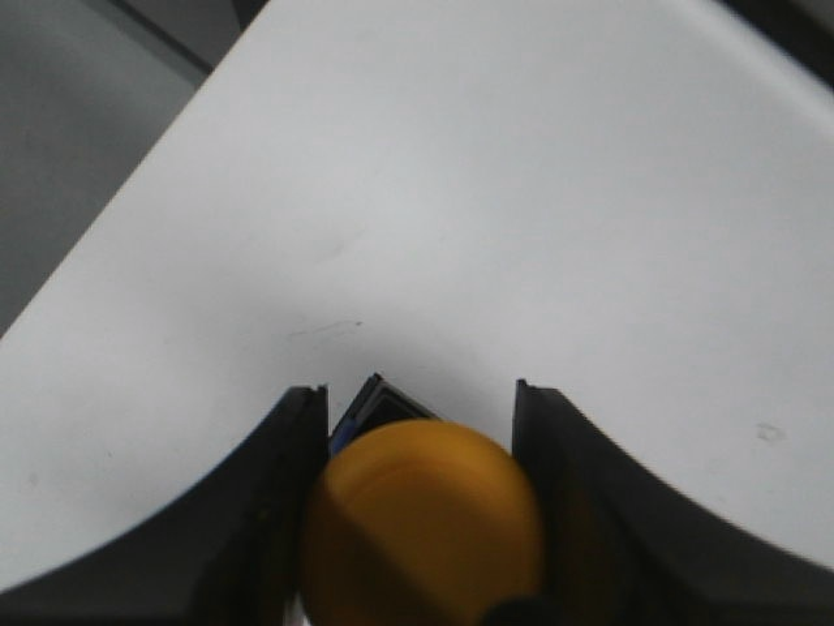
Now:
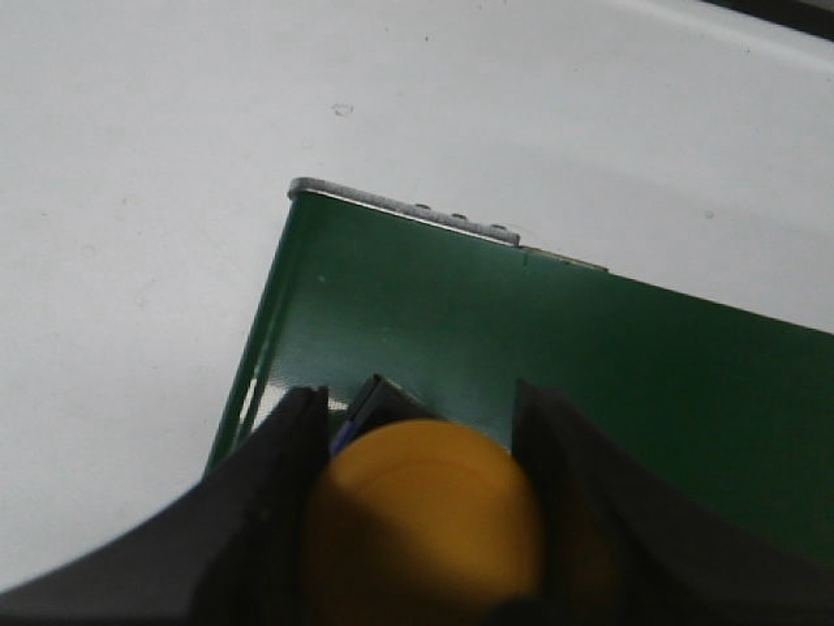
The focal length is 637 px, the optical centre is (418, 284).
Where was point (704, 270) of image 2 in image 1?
out of view
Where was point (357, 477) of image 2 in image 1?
on the gripper
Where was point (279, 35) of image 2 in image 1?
[724, 306]
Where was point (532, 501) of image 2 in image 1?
on the gripper
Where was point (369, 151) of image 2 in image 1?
[794, 507]
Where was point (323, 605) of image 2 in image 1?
on the gripper
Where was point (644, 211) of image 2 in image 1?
out of view
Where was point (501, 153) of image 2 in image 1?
out of view
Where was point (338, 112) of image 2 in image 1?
[769, 439]
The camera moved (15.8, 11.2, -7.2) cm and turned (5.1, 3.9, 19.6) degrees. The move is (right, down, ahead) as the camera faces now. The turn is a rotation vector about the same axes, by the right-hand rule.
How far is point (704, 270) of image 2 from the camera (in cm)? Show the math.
In image 1: out of view, so can't triangulate
Estimated depth ≈ 30.2 cm
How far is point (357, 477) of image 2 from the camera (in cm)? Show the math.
In image 1: it moves with the camera, so can't triangulate
Estimated depth ≈ 10.6 cm
